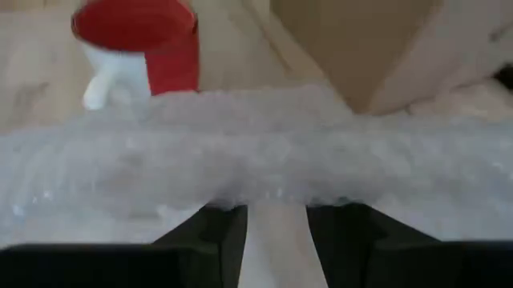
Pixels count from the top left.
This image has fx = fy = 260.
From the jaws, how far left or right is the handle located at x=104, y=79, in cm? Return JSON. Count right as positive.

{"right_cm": -11.6}

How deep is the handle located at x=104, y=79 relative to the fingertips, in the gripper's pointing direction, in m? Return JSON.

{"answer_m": 0.089}

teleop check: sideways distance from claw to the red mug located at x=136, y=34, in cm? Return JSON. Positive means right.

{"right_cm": -11.0}

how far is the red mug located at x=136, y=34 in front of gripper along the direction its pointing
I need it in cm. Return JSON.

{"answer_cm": 13.7}

